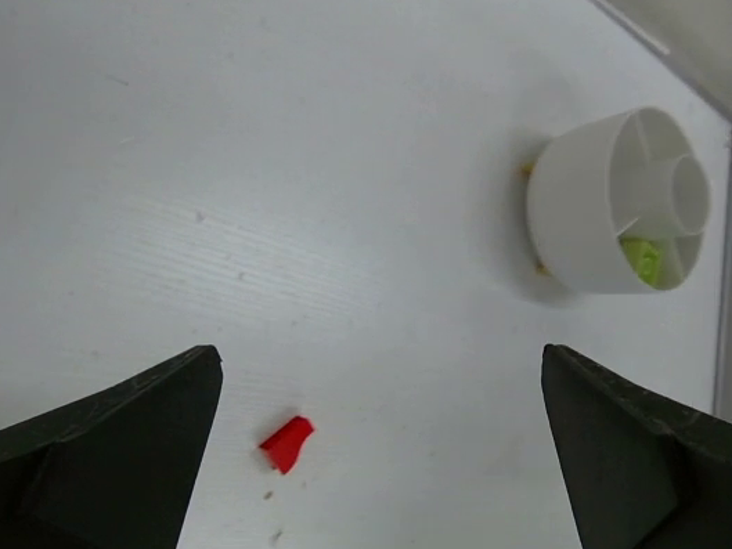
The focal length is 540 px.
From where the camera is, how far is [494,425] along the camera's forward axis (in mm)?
434

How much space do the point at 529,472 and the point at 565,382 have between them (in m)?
0.37

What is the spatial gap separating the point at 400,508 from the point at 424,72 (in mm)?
325

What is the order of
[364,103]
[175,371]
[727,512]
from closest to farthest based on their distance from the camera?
[727,512] → [175,371] → [364,103]

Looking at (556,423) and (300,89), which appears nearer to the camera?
(556,423)

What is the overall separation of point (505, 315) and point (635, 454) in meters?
0.37

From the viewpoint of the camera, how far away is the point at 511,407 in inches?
17.55

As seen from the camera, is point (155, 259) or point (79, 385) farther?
point (155, 259)

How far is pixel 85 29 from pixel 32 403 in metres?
0.19

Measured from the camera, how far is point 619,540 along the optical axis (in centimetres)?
9.4

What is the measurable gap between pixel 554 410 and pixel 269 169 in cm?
25.6

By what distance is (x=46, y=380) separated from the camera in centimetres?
27.5

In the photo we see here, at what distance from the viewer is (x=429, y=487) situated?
0.40 meters

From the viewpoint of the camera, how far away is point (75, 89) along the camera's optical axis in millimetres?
291

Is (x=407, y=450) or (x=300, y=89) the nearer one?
(x=300, y=89)

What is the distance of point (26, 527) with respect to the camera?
2.97 inches

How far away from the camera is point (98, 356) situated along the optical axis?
0.944ft

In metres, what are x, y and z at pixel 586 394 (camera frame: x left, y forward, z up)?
(-0.047, 0.112, -0.026)

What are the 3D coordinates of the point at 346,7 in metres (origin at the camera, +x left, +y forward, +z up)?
(0.013, 0.384, 0.185)

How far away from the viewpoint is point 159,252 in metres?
0.31

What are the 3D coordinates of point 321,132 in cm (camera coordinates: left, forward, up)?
(2.9, 36.7, 9.5)

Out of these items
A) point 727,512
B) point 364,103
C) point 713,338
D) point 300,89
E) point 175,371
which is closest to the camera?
point 727,512

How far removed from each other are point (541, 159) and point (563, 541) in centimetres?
34.2
